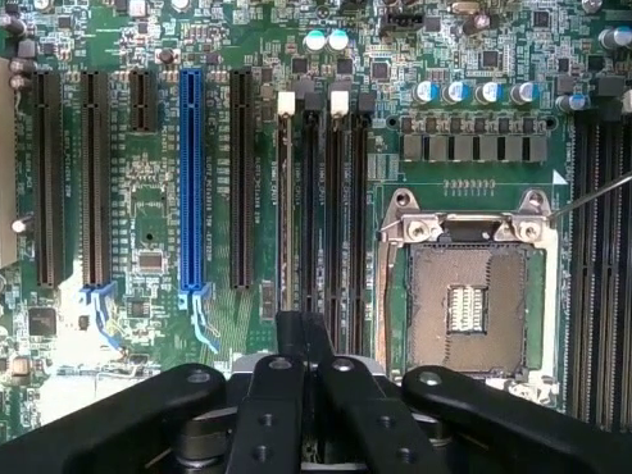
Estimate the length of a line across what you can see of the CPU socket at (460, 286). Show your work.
Physical size ~ 7.8 cm
Endpoints: (376, 286), (558, 286)
Size in pixels = 558 - 376 = 182 px
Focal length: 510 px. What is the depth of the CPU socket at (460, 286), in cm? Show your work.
Distance from the camera = focal length * physical size / size in pixels = 510 * 7.8 / 182 = 21.9 cm
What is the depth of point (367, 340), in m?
0.21
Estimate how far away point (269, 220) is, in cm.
21.4
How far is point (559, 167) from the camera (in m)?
0.21
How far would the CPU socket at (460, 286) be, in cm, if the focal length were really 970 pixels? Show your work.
Distance from the camera = focal length * physical size / size in pixels = 970 * 7.8 / 182 = 41.6 cm
